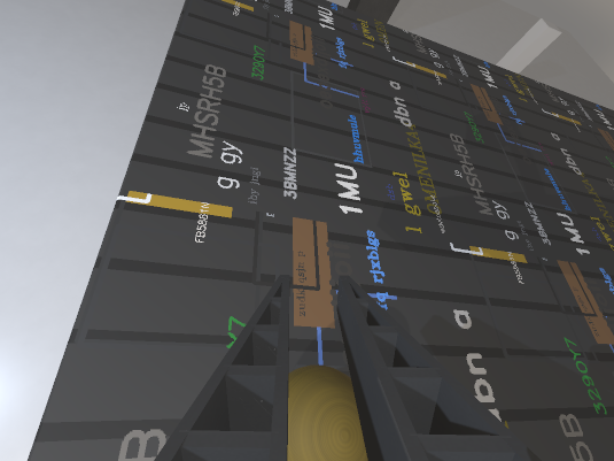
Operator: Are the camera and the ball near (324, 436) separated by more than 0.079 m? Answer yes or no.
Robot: Yes
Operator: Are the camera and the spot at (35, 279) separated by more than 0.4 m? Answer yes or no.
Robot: Yes
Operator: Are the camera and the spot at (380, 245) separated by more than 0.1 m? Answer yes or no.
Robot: Yes
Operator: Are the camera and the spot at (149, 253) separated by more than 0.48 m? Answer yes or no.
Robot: No
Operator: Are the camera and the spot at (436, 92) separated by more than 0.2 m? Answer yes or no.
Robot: Yes
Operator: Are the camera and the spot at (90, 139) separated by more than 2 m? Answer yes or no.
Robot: No
